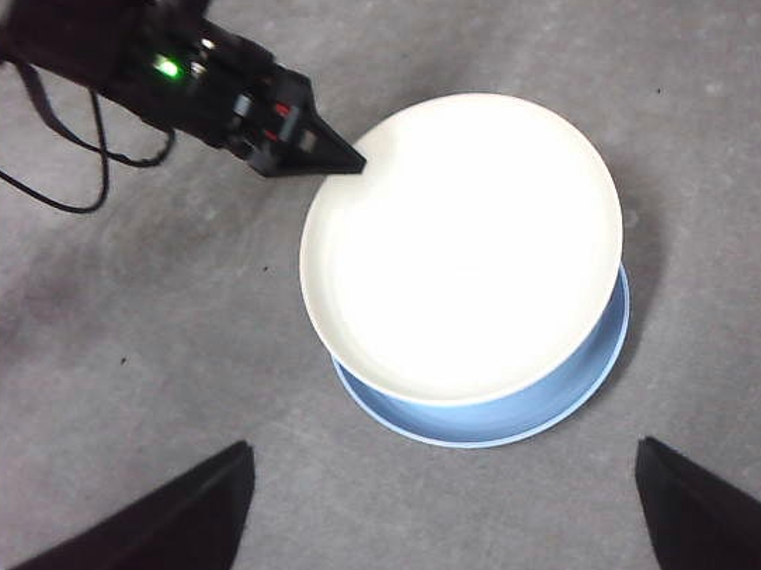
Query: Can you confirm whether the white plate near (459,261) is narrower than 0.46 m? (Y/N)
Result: Y
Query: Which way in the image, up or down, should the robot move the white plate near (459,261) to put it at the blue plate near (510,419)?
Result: down
